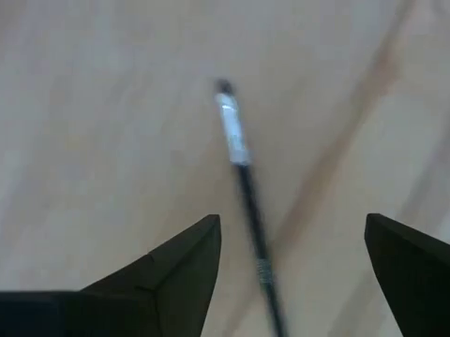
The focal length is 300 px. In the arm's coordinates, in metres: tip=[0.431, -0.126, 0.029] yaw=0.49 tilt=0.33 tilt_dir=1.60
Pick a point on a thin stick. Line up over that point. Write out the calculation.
Thin stick: pixel (245, 187)
Going straight down, the gripper lands at: (275, 210)
Offset right in the image ≈ -0.014 m
Offset up in the image ≈ 0.011 m
Image right, in the arm's axes = (cos(yaw), sin(yaw)) = (cos(0.49), sin(0.49)) = (0.882, 0.471)
Image up, in the arm's axes = (-sin(yaw), cos(yaw)) = (-0.471, 0.882)
Move = offset right × image right + offset up × image up = -0.014 × (0.882, 0.471) + 0.011 × (-0.471, 0.882) = (-0.018, 0.003) m
Goal = tip + move = (0.431, -0.126) + (-0.018, 0.003) = (0.413, -0.123) m
Length of the move = √((-0.018)² + 0.003²) = 0.018 m
Lined up to begin with (within 0.02 m)? 0.018 < 0.02, so yes
